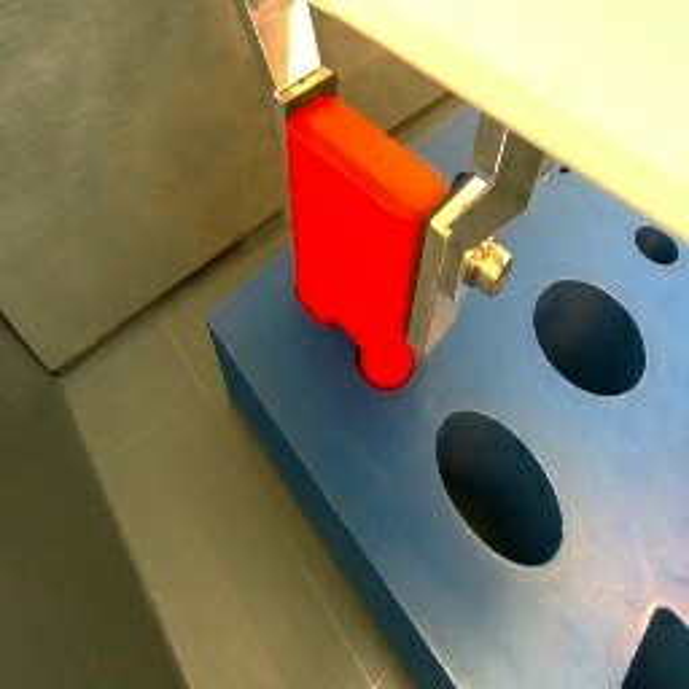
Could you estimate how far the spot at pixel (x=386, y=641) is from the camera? Roughly 161 millimetres.
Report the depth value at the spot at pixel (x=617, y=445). Roughly 155 millimetres.
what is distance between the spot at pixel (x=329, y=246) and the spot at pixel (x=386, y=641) Roughly 118 millimetres.
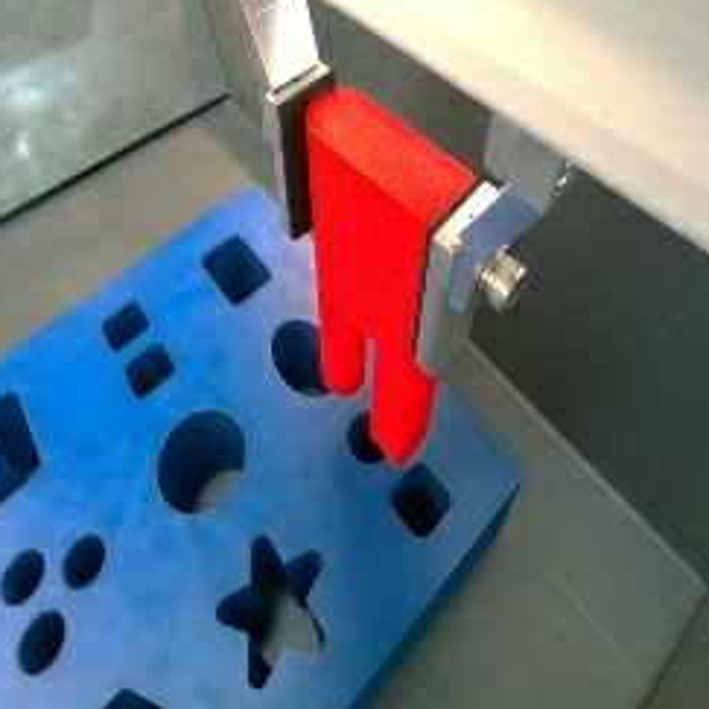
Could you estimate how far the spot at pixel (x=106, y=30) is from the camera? Roughly 422 millimetres.
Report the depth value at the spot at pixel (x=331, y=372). Roughly 193 millimetres.
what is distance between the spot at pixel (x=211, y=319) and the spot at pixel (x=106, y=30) Roughly 306 millimetres.
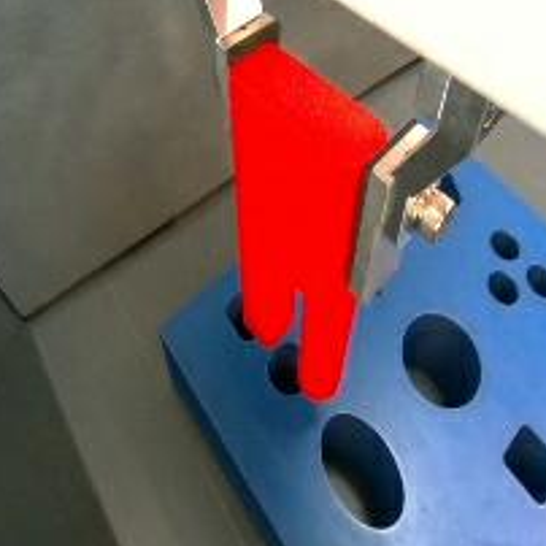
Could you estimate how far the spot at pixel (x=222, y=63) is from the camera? Roughly 140 millimetres.
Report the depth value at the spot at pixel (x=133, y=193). Roughly 304 millimetres.
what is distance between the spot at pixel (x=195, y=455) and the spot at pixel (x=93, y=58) Roughly 205 millimetres.
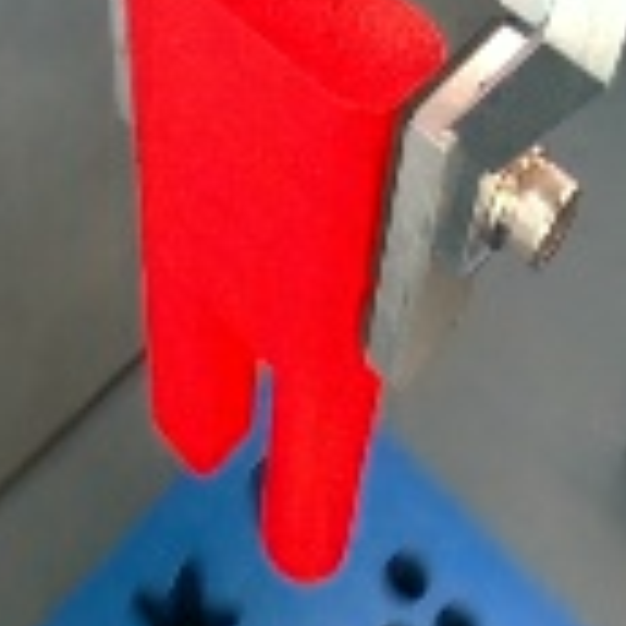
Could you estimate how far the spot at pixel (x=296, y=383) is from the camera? Roughly 152 millimetres.
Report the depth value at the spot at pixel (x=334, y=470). Roughly 166 millimetres.
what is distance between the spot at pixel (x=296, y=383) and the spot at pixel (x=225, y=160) Roughly 33 millimetres.
